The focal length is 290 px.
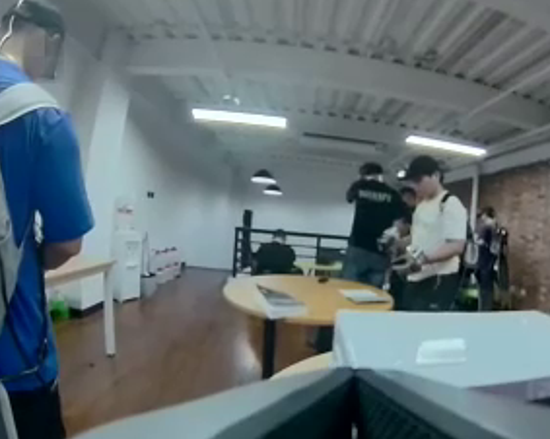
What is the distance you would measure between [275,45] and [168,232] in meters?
3.382

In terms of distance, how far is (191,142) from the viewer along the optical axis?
5267 millimetres

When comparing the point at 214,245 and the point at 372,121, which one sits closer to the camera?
the point at 372,121

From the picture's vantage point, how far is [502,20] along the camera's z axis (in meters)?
1.652

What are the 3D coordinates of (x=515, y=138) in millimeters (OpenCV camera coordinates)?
(3118, -1125, 2984)

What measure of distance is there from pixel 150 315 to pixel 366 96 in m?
3.812

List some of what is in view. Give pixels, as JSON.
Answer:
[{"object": "microwave", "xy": [500, 352]}]

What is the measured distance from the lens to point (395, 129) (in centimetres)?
444.1

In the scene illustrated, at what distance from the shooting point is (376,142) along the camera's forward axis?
4597 millimetres

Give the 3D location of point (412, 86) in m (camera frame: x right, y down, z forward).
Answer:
(1.391, -1.429, 2.700)

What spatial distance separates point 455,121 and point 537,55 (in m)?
1.812

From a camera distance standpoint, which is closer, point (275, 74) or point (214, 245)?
point (275, 74)

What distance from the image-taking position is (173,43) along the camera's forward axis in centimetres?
289.0

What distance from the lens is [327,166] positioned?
521.9 cm

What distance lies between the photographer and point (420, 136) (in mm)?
3366

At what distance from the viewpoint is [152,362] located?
7.280ft

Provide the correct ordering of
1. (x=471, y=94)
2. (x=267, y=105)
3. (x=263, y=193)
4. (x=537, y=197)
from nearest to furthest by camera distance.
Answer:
(x=471, y=94), (x=537, y=197), (x=267, y=105), (x=263, y=193)

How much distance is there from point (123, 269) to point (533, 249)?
540.6 centimetres
